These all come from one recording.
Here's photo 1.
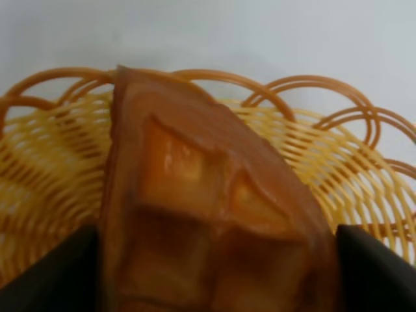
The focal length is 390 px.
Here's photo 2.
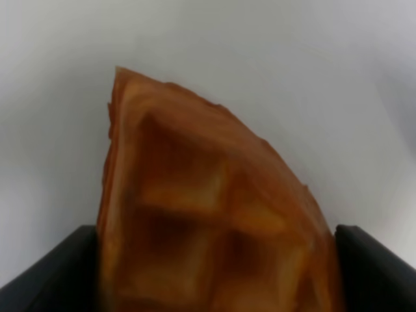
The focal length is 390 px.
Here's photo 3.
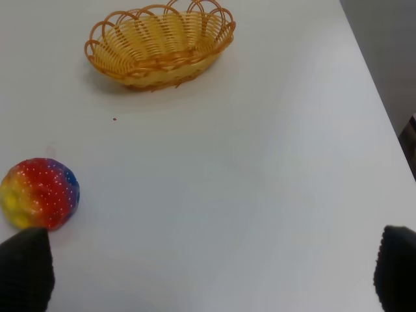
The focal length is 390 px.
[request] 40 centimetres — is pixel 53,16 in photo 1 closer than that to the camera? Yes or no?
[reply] yes
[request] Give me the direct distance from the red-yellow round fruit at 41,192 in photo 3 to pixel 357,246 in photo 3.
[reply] 27.7 centimetres
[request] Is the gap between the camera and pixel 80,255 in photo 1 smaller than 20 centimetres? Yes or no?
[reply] yes
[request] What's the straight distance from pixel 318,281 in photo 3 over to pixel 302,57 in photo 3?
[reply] 29.2 centimetres
